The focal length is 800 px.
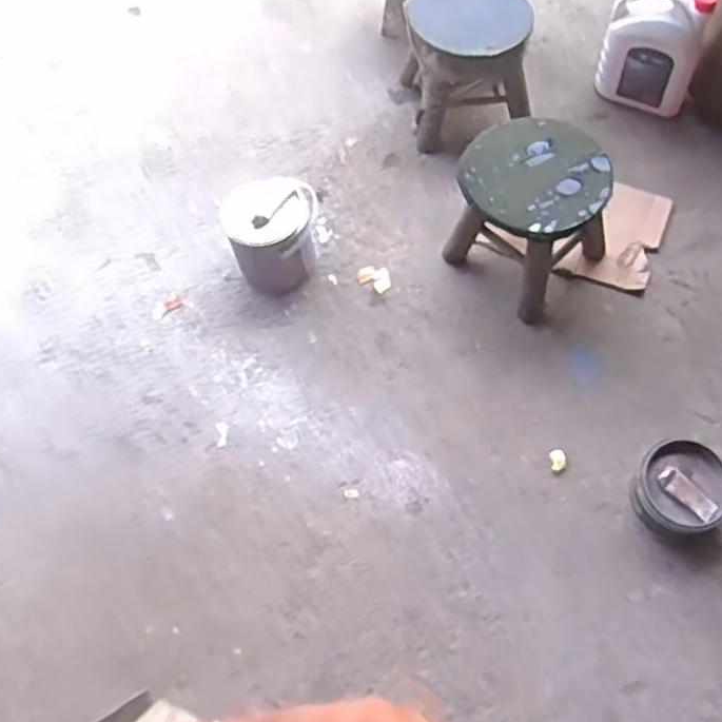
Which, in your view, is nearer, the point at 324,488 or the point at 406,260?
the point at 324,488

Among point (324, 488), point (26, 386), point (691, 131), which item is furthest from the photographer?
point (691, 131)

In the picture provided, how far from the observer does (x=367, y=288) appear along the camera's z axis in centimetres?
162.8

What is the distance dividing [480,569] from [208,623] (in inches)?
17.55

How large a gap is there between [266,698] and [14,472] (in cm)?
62.6

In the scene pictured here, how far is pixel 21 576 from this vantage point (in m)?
1.430

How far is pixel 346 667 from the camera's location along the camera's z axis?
4.081ft

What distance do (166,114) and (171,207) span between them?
444 mm

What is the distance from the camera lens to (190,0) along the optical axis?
2352 mm

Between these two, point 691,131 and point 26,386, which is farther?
point 691,131

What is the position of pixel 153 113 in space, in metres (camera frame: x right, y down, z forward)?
(-0.534, -0.646, 2.104)

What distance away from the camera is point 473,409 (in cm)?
149.2

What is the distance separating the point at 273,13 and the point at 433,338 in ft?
3.679

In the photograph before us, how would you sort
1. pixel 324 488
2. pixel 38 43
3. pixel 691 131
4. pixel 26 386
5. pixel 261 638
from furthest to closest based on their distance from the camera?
pixel 38 43
pixel 691 131
pixel 26 386
pixel 324 488
pixel 261 638

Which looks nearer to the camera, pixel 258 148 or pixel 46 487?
pixel 46 487

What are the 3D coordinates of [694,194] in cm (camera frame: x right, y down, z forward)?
(75.1, -37.5, 171.4)

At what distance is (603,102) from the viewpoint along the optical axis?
1858 millimetres

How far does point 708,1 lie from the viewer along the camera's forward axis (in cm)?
157.9

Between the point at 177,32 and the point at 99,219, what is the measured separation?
79.3cm

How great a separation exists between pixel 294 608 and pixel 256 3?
165.3 centimetres

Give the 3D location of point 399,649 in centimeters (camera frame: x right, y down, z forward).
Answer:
(6.4, 44.6, 126.8)

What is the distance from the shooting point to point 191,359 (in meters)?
1.587

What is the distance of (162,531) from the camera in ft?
4.741
